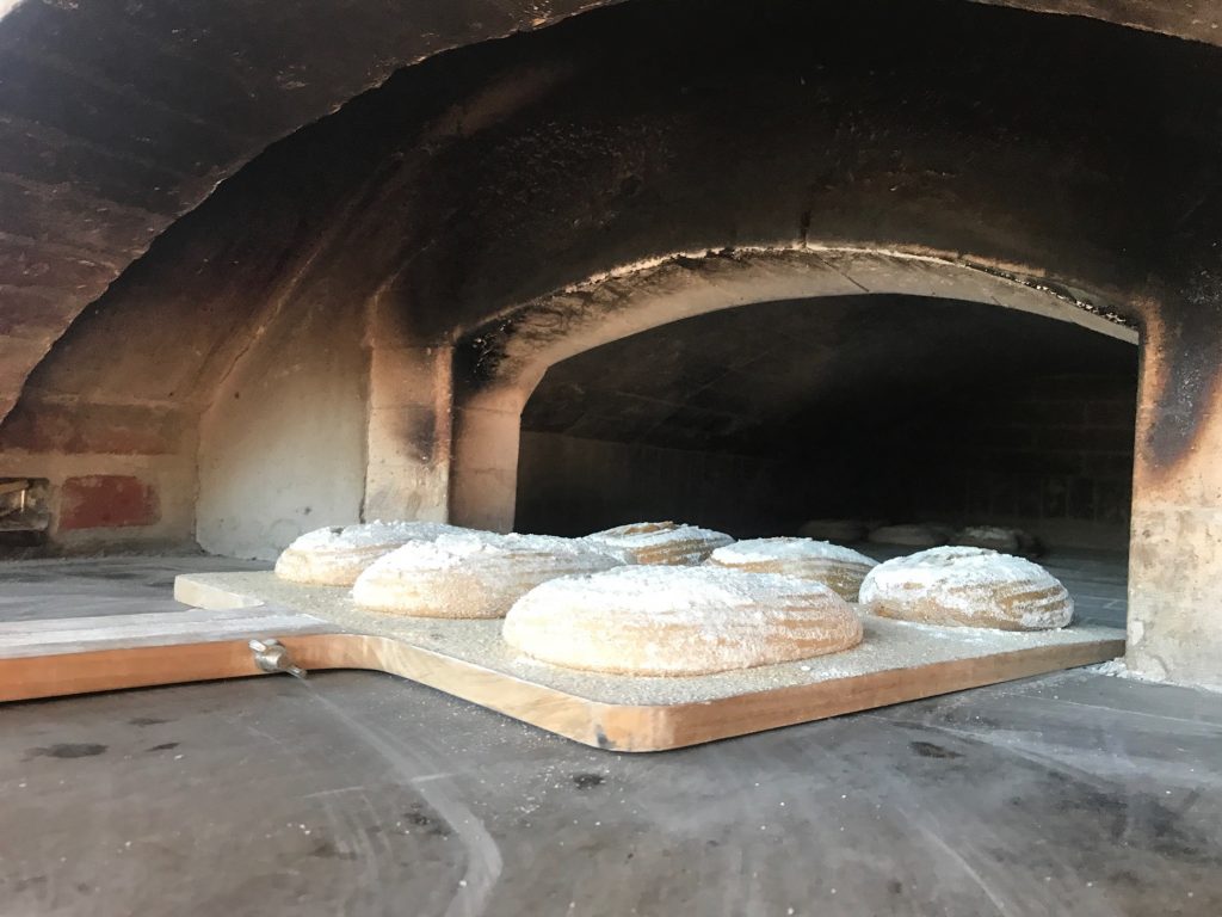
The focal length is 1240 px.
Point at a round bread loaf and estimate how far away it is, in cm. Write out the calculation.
Pixel: (678, 620)
Edges: (505, 622), (857, 617)
Size in pixels = √((857 − 505)² + (622 − 617)²) = 352 px
Physical size ≈ 26.6 cm
Distance from the camera = focal length × physical size ÷ size in pixels = 1240 × 26.6 ÷ 352 = 93.7 cm
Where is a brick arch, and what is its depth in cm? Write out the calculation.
Pixel: (695, 294)
Edges: (455, 392), (1115, 294)
Size in pixels = √((1115 − 455)² + (392 − 294)²) = 667 px
Physical size ≈ 82.2 cm
Distance from the camera = focal length × physical size ÷ size in pixels = 1240 × 82.2 ÷ 667 = 152.8 cm
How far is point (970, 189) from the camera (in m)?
1.174
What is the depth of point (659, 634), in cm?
90.9
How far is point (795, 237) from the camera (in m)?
1.305
